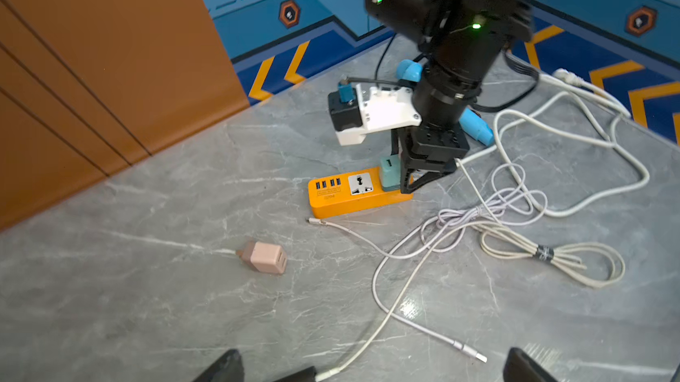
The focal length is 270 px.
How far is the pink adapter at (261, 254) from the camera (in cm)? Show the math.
Physical size: about 3.7 cm
Edges: (258, 271), (264, 243)
Apparent size = sqrt((264 - 258)^2 + (271 - 243)^2) = 29 px
Depth = focal length * physical size / apparent size = 270 * 3.7 / 29 = 34.4 cm
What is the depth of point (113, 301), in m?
0.359
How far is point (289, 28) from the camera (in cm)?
53.4
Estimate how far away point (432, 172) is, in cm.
33.9
